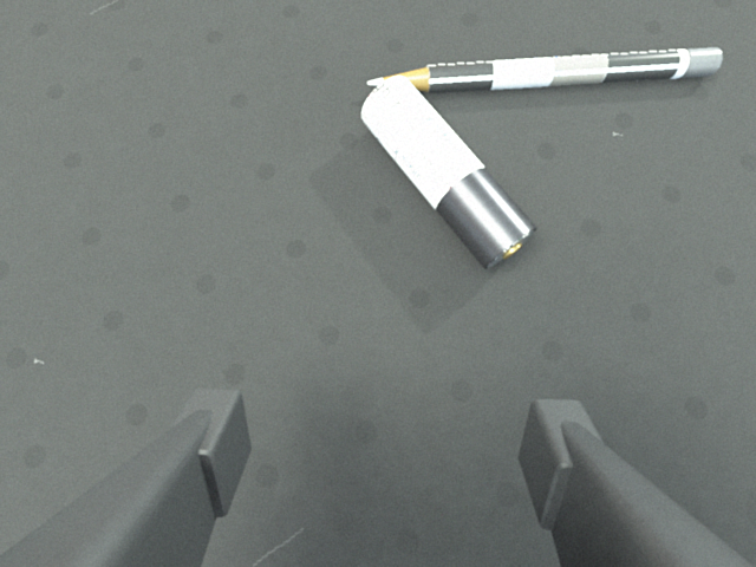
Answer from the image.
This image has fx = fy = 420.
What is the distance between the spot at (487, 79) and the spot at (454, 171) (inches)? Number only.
2.0
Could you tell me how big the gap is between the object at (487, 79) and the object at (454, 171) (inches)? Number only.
0.2
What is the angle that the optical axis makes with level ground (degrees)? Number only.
75
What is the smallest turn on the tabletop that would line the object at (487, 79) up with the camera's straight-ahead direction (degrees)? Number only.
90
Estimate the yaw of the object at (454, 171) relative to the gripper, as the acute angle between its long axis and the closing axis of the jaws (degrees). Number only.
53
